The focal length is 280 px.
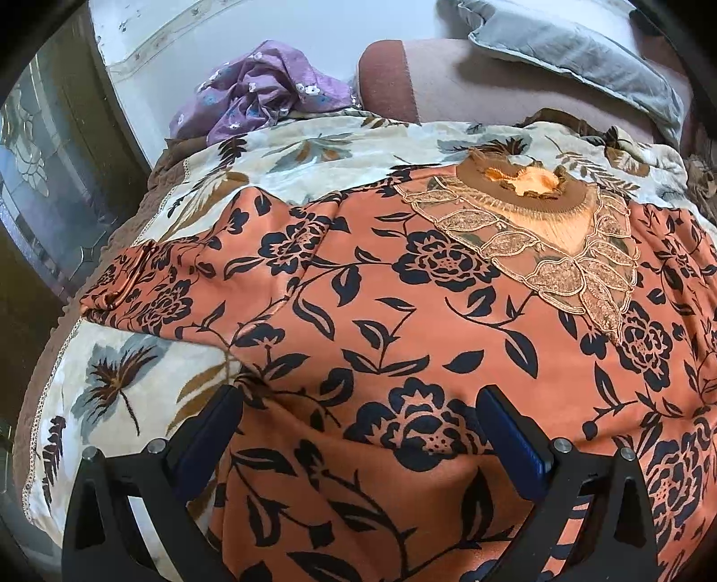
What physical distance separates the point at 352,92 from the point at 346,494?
618 mm

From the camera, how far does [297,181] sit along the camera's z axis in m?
0.32

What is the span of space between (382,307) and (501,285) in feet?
0.27

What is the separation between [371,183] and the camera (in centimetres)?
26.8

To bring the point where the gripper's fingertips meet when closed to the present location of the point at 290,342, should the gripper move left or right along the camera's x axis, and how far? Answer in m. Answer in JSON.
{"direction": "left", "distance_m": 0.039}

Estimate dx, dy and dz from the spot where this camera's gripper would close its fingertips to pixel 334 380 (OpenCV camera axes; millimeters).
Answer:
(-11, 3, 10)

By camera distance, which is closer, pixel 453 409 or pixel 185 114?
pixel 453 409

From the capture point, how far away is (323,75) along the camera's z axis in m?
0.40

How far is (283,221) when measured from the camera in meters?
0.23

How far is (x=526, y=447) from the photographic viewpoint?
65 millimetres

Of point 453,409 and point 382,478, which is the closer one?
point 382,478

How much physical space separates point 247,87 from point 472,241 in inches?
19.71

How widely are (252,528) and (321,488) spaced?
4.7 cm

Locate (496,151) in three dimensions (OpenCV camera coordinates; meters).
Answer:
(0.195, -0.219, 0.304)

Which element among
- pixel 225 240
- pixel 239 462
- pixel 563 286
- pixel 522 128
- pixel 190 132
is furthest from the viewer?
pixel 190 132

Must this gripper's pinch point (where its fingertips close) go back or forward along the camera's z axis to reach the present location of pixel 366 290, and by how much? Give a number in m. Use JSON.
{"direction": "forward", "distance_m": 0.050}

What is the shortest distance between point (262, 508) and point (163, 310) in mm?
184

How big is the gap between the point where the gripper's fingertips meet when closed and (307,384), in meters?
0.03

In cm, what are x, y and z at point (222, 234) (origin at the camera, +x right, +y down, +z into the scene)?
(-11.5, -6.3, 21.0)

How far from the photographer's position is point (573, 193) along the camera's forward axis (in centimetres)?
20.4

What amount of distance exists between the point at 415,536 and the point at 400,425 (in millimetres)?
58

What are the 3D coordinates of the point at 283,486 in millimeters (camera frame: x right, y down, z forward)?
(-35, 84, 106)

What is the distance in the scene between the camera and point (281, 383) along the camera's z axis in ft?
0.45

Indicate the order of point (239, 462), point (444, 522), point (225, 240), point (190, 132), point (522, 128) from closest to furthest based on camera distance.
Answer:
point (444, 522) → point (239, 462) → point (225, 240) → point (522, 128) → point (190, 132)

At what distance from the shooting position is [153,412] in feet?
0.47

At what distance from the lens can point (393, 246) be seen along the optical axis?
20.4 centimetres

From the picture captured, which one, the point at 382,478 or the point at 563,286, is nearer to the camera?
the point at 382,478
